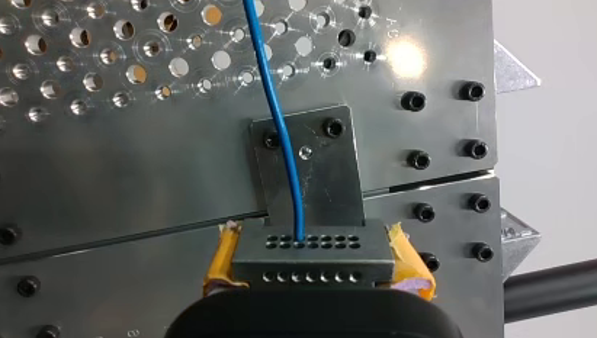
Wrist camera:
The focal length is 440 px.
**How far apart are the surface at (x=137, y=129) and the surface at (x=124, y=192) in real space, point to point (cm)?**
3.3 cm

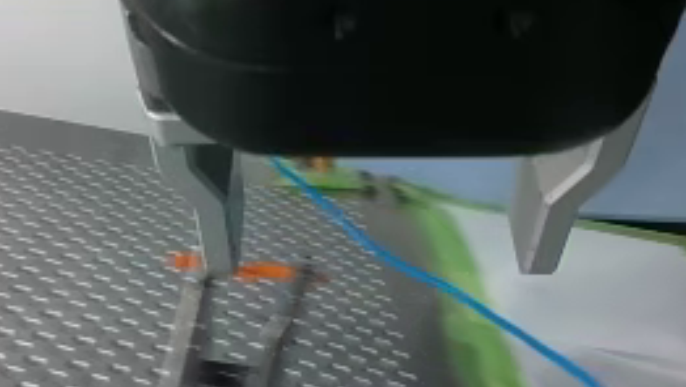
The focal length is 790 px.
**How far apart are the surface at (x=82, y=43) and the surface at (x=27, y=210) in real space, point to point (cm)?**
61.5 cm

